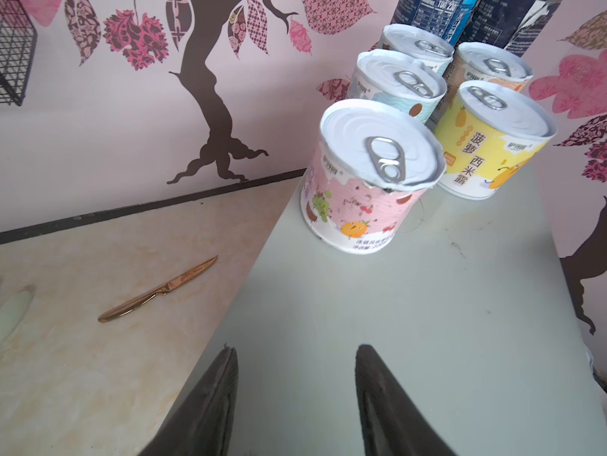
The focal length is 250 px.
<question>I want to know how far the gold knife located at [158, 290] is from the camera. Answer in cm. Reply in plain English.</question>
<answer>Seen from the camera, the gold knife located at [158, 290] lies at a depth of 47 cm.</answer>
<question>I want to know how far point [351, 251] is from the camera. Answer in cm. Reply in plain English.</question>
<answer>Seen from the camera, point [351, 251] lies at a depth of 17 cm.</answer>
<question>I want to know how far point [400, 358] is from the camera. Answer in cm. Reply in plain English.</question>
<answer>Seen from the camera, point [400, 358] lies at a depth of 14 cm.</answer>
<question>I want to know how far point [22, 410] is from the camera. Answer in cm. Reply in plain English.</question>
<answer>Seen from the camera, point [22, 410] lies at a depth of 35 cm.</answer>
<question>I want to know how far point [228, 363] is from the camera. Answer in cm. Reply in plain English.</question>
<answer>Seen from the camera, point [228, 363] lies at a depth of 9 cm.</answer>
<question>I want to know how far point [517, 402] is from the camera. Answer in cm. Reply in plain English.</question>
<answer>Seen from the camera, point [517, 402] lies at a depth of 14 cm.</answer>
